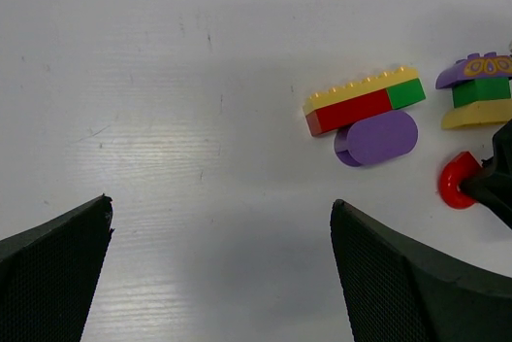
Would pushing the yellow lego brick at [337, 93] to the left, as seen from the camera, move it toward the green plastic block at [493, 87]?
no
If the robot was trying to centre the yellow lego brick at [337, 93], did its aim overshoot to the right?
no
